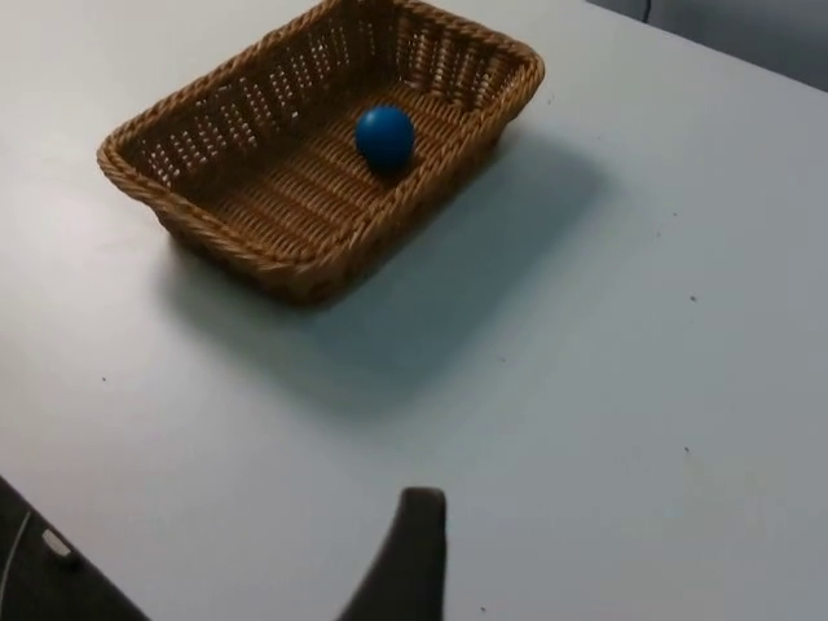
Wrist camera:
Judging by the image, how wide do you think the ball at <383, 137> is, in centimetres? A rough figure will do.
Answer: 4 cm
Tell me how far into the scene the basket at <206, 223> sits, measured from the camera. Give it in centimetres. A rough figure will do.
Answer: 48 cm
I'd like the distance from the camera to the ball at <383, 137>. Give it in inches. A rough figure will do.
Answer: 22 in
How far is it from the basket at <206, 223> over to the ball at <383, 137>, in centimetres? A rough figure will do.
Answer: 16 cm
